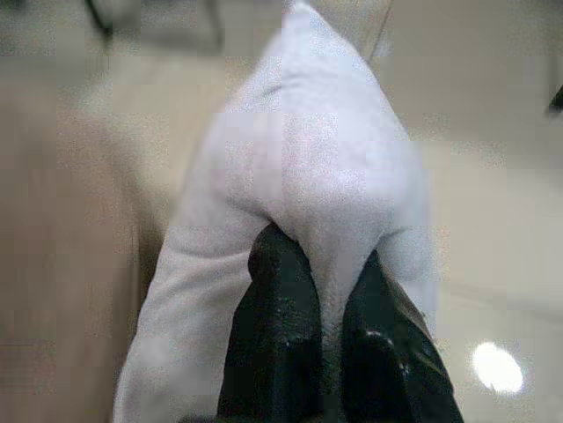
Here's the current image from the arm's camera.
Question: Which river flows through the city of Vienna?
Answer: The Danube

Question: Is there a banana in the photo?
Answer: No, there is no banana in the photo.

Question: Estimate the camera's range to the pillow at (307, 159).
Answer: 0.080 m

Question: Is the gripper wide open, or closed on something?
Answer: Closed on something, pinching fabric.

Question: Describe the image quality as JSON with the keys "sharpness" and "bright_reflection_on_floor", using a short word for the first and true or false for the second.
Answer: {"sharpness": "blurry", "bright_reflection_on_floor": true}

